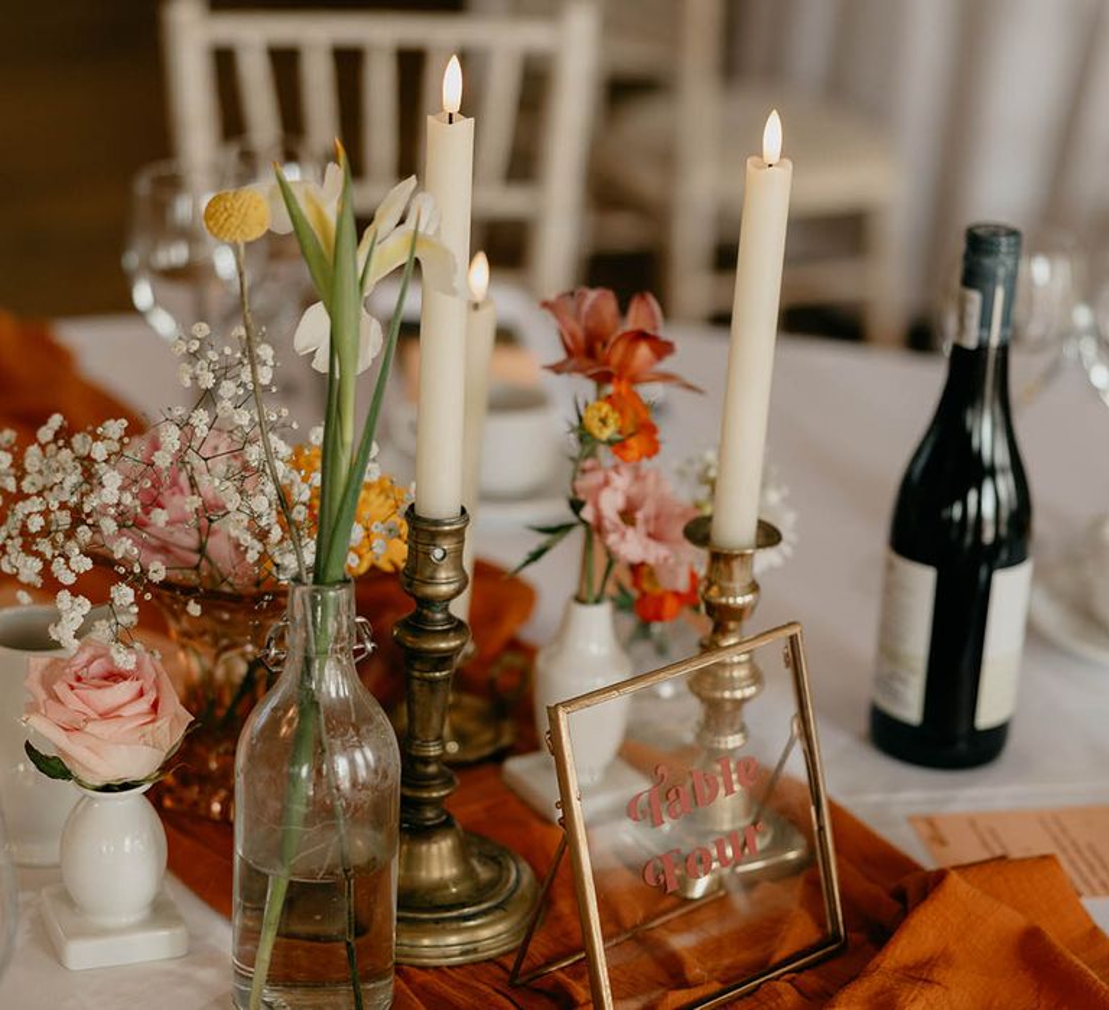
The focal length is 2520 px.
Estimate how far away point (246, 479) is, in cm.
113.4
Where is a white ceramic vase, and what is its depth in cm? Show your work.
Location: (584, 674)
Opposite edges: (576, 600), (591, 784)
Apparent size = sqrt((591 - 576)^2 + (784 - 600)^2) = 185 px
True size: about 9.3 cm
Distance from the camera = focal length * true size / apparent size = 2520 * 9.3 / 185 = 126.7 cm
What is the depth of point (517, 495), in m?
1.64
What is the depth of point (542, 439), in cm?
163.4
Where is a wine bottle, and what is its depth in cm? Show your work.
Location: (958, 544)
Opposite edges: (936, 765), (992, 228)
Apparent size = sqrt((992 - 936)^2 + (765 - 228)^2) = 540 px
True size: about 28.8 cm
Distance from the camera = focal length * true size / apparent size = 2520 * 28.8 / 540 = 134.4 cm
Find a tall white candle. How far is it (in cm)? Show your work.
Location: (446, 312)
Opposite edges: (438, 515), (455, 56)
Apparent size = sqrt((455 - 438)^2 + (515 - 56)^2) = 459 px
True size: about 19.8 cm
Distance from the camera = focal length * true size / apparent size = 2520 * 19.8 / 459 = 108.7 cm
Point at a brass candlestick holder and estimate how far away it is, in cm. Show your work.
Location: (432, 844)
Opposite edges: (410, 507), (462, 961)
Apparent size = sqrt((462 - 410)^2 + (961 - 507)^2) = 457 px
True size: about 21.4 cm
Distance from the camera = focal length * true size / apparent size = 2520 * 21.4 / 457 = 118.0 cm
